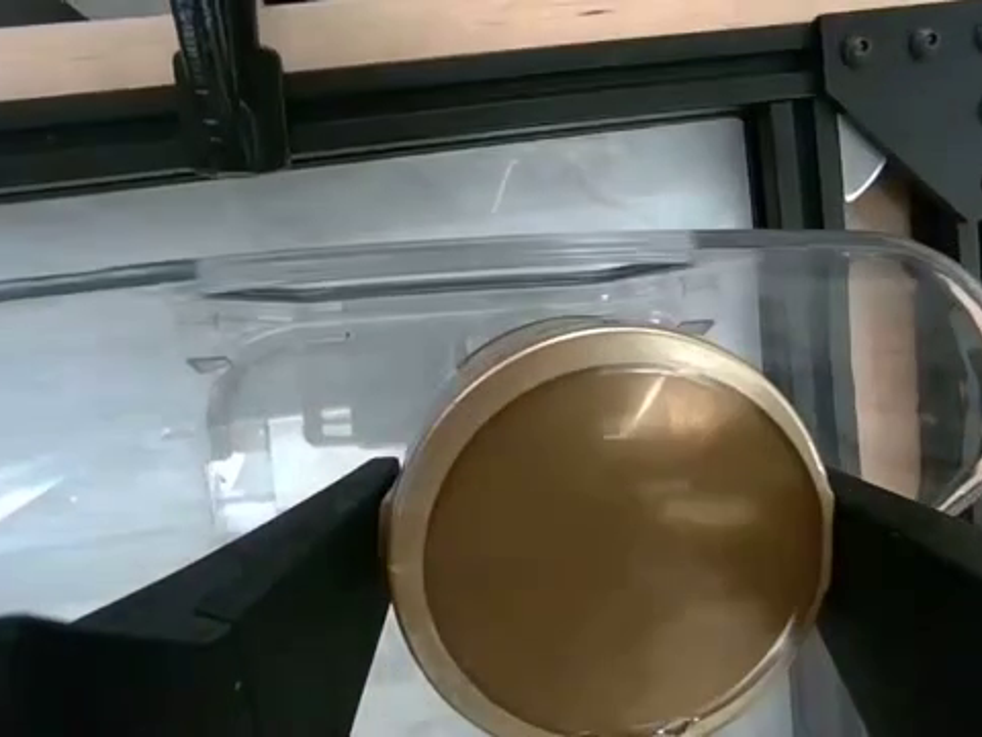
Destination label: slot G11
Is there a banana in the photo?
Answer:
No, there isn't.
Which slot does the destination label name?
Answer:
The destination label names slot G11.
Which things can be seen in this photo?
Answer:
A round gold-colored object, black gripper fingers, a clear plastic container, a black frame and some light wood are in view.
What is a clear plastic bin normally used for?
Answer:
A clear plastic bin is normally used for storing and organizing items.
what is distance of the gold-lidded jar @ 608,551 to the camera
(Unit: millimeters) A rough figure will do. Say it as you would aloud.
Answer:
Eighty-three millimetres
